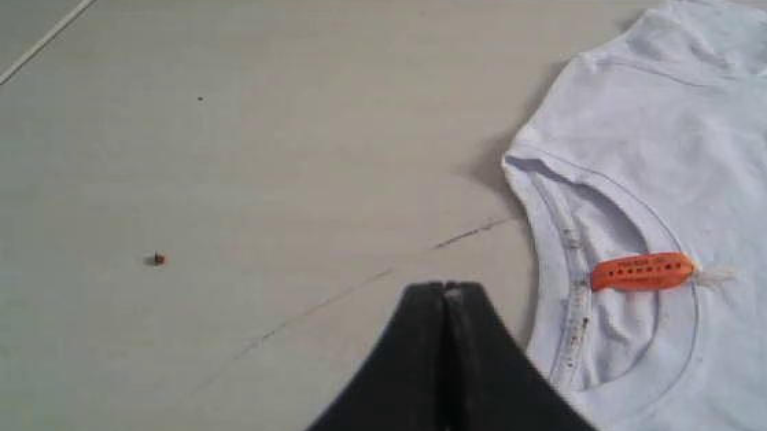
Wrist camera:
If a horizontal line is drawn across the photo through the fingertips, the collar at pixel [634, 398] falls below it.
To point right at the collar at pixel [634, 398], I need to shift 8.5 centimetres to the right and 13.4 centimetres down.
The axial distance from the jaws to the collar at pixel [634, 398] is 14.1 centimetres.
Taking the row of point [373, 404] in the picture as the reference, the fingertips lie above it.
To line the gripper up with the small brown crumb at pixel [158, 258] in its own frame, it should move 15.3 centimetres to the left and 11.2 centimetres down.
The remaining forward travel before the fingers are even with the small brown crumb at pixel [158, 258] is 22.6 centimetres.
